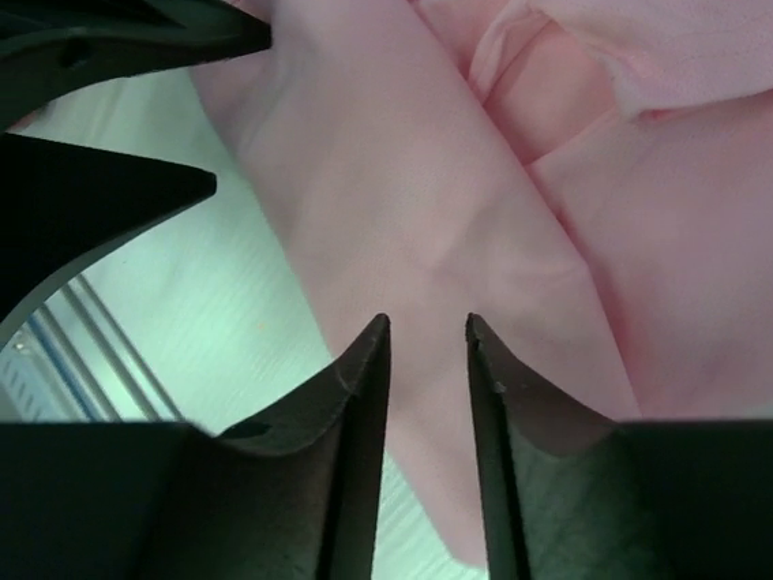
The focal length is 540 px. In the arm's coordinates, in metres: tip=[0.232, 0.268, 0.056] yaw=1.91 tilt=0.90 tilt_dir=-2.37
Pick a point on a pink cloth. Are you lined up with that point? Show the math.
Pink cloth: pixel (682, 199)
Where the gripper would land, going straight down: (467, 312)
Error right in the picture ≈ 0.062 m
Error up in the picture ≈ 0.035 m
Picture right, in the arm's axes = (cos(yaw), sin(yaw)) = (cos(1.91), sin(1.91)) = (-0.333, 0.943)
Picture up, in the arm's axes = (-sin(yaw), cos(yaw)) = (-0.943, -0.333)
Move = error right × picture right + error up × picture up = 0.062 × (-0.333, 0.943) + 0.035 × (-0.943, -0.333) = (-0.054, 0.047) m
New position = tip + move = (0.232, 0.268) + (-0.054, 0.047) = (0.178, 0.315) m
Length of the move = √((-0.054)² + 0.047²) = 0.072 m
Lined up (within 0.02 m)? 0.072 ≥ 0.02, so no
